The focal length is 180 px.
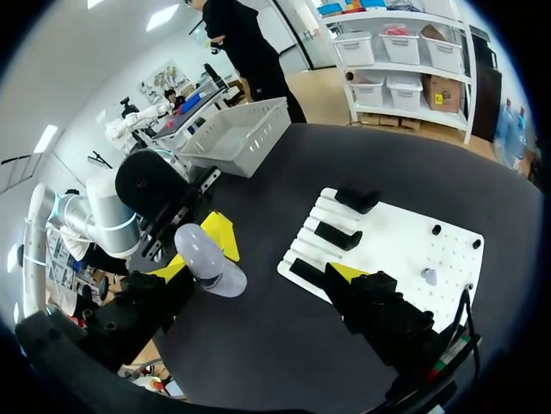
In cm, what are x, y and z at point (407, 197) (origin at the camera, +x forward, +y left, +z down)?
(21.5, -21.6, -0.5)

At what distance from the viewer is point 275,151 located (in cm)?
43.9

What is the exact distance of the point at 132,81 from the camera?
8.724 feet

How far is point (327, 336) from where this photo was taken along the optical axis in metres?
0.171

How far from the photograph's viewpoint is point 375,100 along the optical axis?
1153 mm

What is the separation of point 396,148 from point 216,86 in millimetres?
4342

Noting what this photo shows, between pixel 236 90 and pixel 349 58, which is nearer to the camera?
pixel 349 58

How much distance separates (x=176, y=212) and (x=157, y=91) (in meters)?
4.697

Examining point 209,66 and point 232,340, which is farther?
point 209,66

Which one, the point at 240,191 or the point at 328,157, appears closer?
the point at 328,157

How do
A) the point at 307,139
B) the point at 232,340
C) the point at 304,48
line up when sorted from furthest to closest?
the point at 304,48, the point at 307,139, the point at 232,340

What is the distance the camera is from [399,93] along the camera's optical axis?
3.040ft

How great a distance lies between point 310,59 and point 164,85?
3340mm

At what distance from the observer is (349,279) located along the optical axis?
0.078m

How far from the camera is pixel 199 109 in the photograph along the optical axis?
1447mm

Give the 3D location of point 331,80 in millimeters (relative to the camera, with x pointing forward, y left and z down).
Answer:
(2194, -1002, -1833)

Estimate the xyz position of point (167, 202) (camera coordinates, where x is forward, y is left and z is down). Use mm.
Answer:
(183, 109, 1)

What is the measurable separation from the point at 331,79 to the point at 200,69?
11.231ft

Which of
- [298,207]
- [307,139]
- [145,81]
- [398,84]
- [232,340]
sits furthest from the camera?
[145,81]

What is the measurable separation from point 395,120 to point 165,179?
1.719m

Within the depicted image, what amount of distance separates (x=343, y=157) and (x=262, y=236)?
0.703 feet

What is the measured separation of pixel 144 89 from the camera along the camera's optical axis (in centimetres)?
295.6

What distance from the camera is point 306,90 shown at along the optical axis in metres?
2.319
